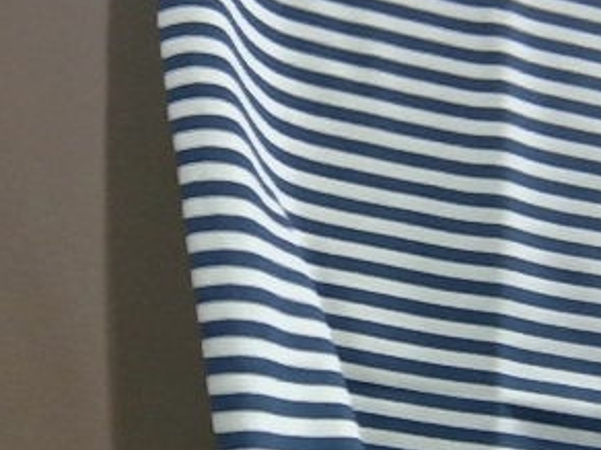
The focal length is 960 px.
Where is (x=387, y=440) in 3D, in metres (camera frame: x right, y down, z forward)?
(0.018, 0.044, 0.196)

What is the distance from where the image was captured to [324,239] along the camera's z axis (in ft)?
0.658

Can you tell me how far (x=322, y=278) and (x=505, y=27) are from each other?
2.78 inches

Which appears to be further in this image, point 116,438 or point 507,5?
point 507,5

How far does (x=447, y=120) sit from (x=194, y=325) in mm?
71

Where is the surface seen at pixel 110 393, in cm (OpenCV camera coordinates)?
(-3.7, 3.3, 18.4)

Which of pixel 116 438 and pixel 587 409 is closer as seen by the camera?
pixel 116 438

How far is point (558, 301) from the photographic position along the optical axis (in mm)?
210

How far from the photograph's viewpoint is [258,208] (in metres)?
0.182

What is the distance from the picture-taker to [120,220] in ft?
0.627

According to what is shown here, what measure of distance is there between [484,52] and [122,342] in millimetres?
101

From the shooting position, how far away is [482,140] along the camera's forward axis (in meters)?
0.213

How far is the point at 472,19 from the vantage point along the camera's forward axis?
218 mm

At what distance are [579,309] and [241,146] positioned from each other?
0.271 ft

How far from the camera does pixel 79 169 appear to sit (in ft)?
0.627

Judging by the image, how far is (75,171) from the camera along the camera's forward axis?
191mm

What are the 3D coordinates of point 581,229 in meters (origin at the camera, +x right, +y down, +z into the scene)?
(0.061, 0.001, 0.214)

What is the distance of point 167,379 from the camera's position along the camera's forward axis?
0.187 metres

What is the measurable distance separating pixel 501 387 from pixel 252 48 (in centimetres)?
8.8

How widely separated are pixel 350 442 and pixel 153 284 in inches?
2.01

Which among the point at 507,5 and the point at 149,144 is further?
the point at 507,5
